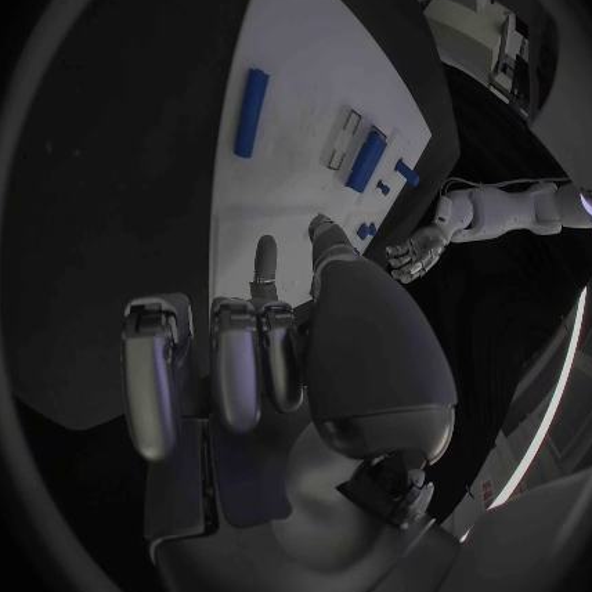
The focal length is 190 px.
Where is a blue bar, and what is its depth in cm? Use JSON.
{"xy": [371, 150], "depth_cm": 18.4}
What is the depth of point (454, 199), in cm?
39.4
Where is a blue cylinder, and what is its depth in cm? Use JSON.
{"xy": [256, 86], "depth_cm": 9.3}
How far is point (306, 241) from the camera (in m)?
0.26
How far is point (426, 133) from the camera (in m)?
0.28
